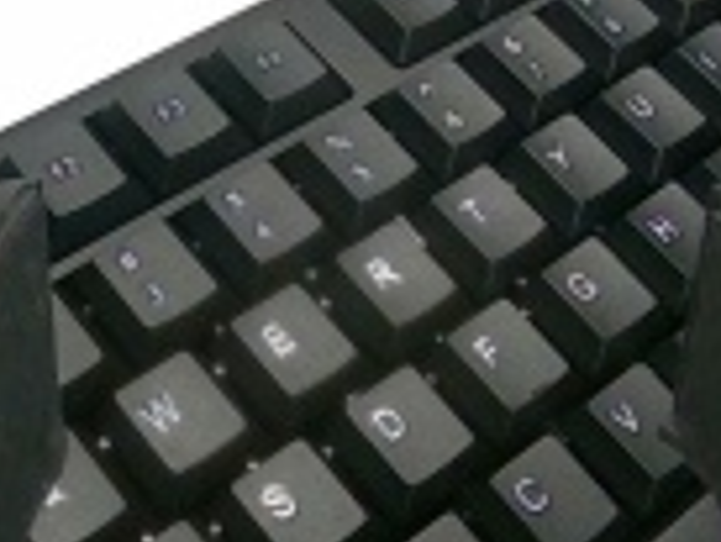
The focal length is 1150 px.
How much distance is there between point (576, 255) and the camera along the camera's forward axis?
171 mm

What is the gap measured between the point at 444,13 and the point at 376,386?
0.07 meters

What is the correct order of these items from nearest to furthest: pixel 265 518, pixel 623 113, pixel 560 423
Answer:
pixel 265 518, pixel 560 423, pixel 623 113

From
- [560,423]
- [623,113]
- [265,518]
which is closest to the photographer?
[265,518]

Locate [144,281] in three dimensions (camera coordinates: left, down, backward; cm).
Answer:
(3.0, 0.2, -15.5)

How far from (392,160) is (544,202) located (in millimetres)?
25

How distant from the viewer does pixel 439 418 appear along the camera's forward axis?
0.15 meters

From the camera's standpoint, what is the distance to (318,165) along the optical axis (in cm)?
17.2

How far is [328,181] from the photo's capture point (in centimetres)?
17.1

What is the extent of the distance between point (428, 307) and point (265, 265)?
24 mm

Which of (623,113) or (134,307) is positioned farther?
(623,113)

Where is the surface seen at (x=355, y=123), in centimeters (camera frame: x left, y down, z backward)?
(0.1, -2.2, -17.7)

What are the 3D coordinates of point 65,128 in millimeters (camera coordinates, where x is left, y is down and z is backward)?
(43, -21, -167)

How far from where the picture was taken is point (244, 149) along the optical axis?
17.6cm

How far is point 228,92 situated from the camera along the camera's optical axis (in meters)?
0.18

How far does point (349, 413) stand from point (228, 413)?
0.63 inches

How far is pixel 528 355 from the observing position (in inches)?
6.31

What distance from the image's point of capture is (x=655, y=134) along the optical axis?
0.19 meters

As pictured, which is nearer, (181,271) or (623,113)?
(181,271)

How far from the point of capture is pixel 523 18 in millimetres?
195

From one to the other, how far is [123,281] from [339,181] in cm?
3.6

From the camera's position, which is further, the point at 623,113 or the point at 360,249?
the point at 623,113

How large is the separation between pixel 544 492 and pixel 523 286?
1.35 inches
